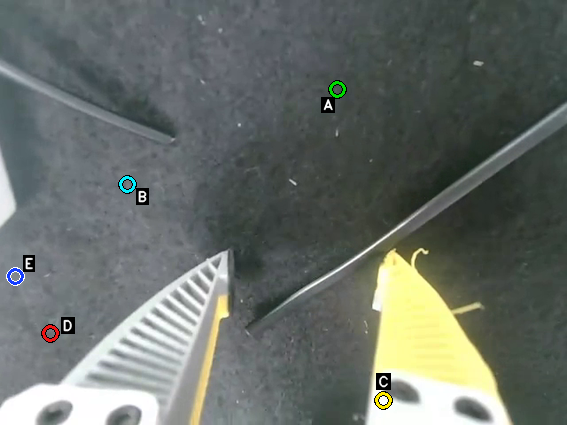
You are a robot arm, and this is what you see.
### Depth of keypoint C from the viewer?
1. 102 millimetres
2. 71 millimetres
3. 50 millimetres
2

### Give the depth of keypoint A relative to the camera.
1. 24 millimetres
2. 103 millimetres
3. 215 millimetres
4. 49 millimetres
2

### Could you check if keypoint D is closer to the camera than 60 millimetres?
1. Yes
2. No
2

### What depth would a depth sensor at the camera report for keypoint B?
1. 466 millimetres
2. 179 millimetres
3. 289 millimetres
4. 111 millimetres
4

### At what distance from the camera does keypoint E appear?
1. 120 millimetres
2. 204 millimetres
1

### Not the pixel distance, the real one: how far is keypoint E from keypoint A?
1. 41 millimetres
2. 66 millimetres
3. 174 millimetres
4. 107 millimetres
4

